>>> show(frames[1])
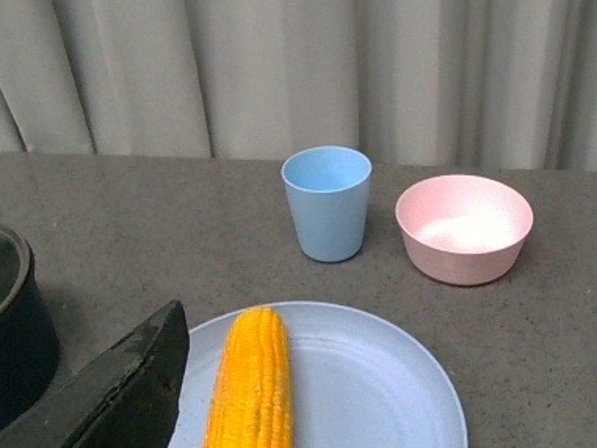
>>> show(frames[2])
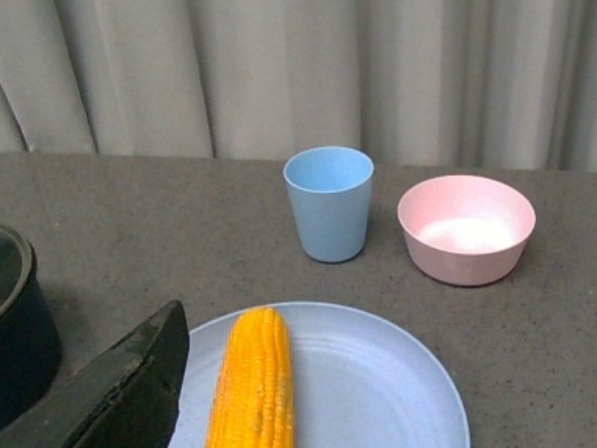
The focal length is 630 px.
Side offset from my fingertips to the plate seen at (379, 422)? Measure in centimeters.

left: 0.9 centimetres

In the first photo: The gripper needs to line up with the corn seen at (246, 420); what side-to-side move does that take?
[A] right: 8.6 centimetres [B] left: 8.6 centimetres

B

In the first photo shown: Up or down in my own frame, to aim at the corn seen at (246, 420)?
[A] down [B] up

A

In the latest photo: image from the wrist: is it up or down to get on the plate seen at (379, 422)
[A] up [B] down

B

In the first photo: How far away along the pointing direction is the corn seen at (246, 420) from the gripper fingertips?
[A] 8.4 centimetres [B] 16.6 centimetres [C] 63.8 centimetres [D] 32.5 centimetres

B

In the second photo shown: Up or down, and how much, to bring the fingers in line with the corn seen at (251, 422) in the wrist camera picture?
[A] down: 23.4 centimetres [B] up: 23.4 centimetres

A

